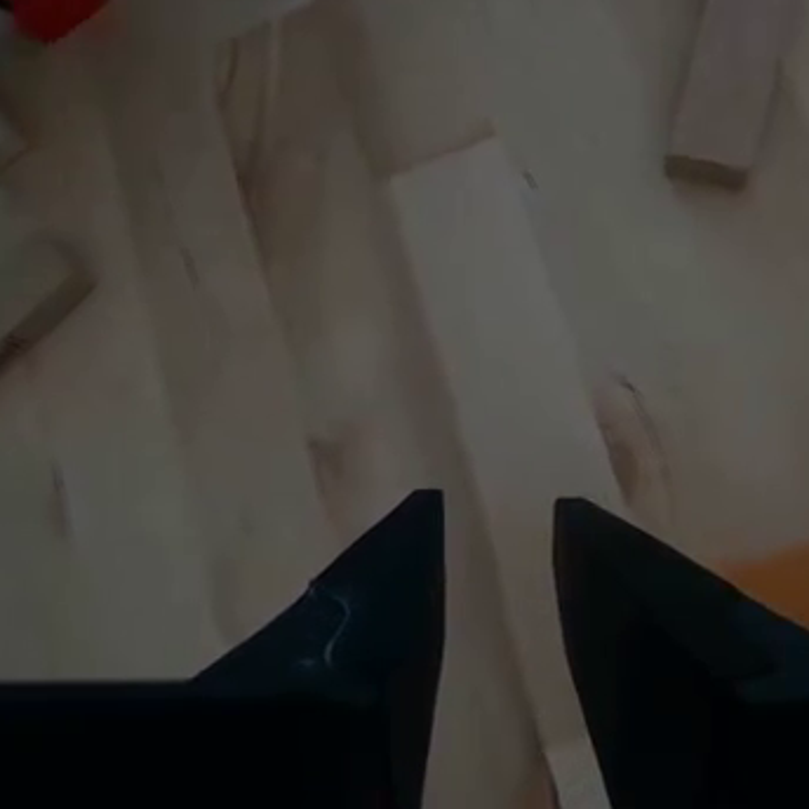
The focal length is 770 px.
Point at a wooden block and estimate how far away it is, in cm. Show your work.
Location: (760, 29)
Edge pixels: (693, 59), (777, 82)
Span in pixels = sqrt((777 - 693)^2 + (82 - 59)^2) = 87 px
Physical span: about 2.6 cm
Distance = focal length * physical span / span in pixels = 770 * 2.6 / 87 = 23.0 cm
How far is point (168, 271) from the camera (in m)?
0.274
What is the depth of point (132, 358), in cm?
27.2
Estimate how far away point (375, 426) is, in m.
0.251
